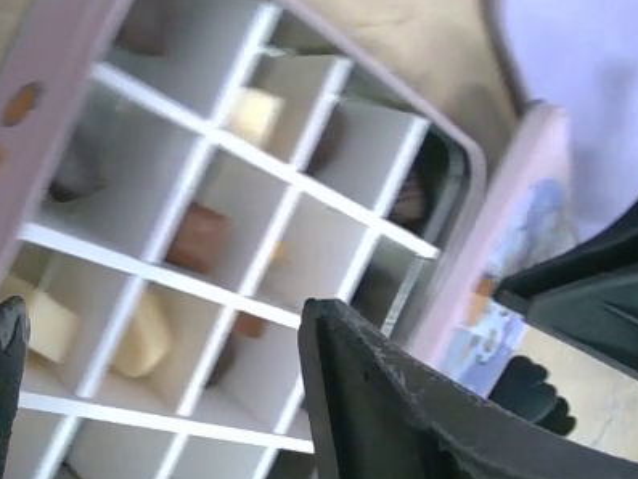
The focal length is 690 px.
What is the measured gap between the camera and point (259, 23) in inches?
8.05

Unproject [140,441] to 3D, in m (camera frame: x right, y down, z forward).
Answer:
(-0.062, 0.069, 0.235)

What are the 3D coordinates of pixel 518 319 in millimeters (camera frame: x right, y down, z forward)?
(117, 47, 440)

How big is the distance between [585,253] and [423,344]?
0.115m

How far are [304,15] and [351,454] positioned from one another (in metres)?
0.135

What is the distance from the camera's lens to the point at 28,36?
0.197 metres

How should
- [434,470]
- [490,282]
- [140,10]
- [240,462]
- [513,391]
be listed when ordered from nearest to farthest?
[434,470], [140,10], [240,462], [490,282], [513,391]

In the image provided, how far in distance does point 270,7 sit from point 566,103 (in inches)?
10.89

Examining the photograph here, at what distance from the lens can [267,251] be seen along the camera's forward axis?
236mm

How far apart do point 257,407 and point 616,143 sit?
333 mm

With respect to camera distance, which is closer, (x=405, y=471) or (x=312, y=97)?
(x=405, y=471)

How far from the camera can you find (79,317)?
20.2 cm

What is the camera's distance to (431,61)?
1.121ft

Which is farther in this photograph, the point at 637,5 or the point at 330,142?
the point at 637,5

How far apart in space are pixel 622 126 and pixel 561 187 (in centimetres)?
13.1

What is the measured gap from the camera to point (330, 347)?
0.455ft

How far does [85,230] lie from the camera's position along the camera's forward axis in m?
0.202

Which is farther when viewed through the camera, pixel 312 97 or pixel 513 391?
pixel 513 391

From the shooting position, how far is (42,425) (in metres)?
0.194

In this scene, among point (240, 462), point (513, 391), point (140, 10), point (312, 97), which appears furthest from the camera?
point (513, 391)

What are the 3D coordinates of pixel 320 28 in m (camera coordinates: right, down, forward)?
(0.000, -0.066, 0.214)

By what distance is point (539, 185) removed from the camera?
1.152 feet

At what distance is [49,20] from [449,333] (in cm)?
20.7
